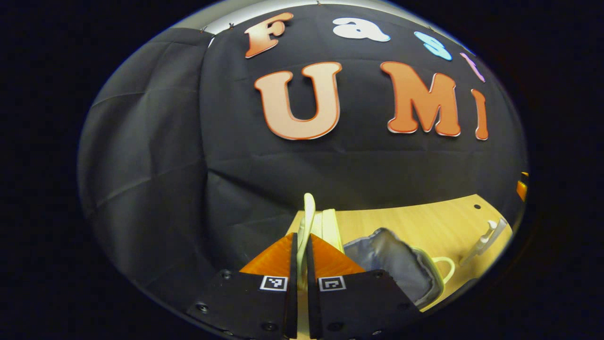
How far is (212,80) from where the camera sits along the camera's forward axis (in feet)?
1.809

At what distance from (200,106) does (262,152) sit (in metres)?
0.511

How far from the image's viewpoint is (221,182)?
2.416 feet

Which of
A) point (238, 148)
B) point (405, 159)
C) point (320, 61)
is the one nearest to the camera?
point (320, 61)

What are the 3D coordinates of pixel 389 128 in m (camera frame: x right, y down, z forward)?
(0.347, -0.199, 0.502)

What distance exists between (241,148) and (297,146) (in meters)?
0.282

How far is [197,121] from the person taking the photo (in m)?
0.639

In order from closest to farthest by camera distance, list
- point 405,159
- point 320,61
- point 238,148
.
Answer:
point 320,61 → point 405,159 → point 238,148

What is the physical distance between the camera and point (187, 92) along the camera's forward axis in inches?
20.47

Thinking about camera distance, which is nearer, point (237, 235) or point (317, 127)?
point (317, 127)

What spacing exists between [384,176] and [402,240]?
0.326m

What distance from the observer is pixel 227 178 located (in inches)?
29.19

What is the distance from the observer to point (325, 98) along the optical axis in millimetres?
502

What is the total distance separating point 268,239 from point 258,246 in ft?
0.284

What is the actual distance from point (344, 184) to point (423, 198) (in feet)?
1.521

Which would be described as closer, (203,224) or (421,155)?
(421,155)

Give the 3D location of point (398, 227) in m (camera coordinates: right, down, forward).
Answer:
(0.418, 0.270, 0.519)

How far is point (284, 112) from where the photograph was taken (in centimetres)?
56.5

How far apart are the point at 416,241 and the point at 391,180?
1.091 ft

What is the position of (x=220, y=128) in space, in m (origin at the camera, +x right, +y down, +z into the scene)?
(-0.423, -0.260, 0.669)

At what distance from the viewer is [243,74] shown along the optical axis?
0.519 meters

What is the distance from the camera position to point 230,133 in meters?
0.672

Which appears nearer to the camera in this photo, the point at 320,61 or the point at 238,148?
the point at 320,61
